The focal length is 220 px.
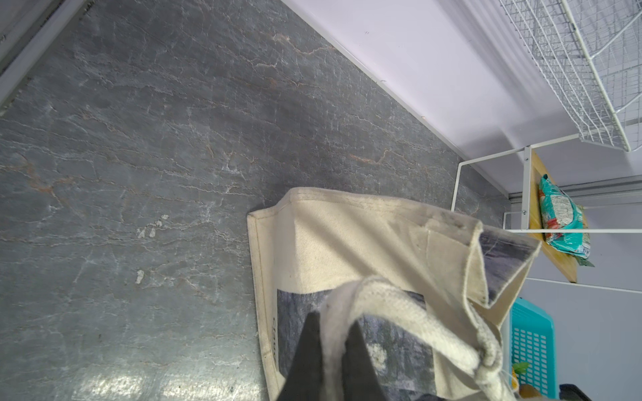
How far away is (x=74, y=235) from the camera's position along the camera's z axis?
24.0 centimetres

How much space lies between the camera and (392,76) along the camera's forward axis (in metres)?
0.533

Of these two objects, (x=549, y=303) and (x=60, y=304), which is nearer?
(x=60, y=304)

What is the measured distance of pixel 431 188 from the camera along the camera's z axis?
1.891 ft

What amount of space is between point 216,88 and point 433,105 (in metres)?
0.508

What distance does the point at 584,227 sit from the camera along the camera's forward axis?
1.615 ft

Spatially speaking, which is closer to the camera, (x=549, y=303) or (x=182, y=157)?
(x=182, y=157)

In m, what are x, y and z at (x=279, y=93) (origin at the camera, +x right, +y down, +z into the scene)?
(-0.079, -0.169, 0.390)

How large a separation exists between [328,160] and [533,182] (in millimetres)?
461

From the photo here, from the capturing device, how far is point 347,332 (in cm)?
7.4

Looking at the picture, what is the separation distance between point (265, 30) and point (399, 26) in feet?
0.839

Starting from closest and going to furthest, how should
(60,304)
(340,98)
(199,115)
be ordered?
(60,304) → (199,115) → (340,98)

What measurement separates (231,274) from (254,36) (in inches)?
14.24

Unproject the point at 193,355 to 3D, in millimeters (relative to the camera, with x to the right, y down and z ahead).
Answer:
(-163, 182, 278)

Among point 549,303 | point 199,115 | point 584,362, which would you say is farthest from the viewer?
point 549,303

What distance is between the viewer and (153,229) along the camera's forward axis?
276 mm

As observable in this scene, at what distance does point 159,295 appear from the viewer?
269mm

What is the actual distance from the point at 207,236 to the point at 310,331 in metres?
0.278

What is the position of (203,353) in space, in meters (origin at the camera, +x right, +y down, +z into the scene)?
(-0.154, 0.183, 0.284)

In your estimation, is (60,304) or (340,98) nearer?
(60,304)

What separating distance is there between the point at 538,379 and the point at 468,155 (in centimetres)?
58.4

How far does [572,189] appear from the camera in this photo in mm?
718

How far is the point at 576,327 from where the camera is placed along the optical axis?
634mm
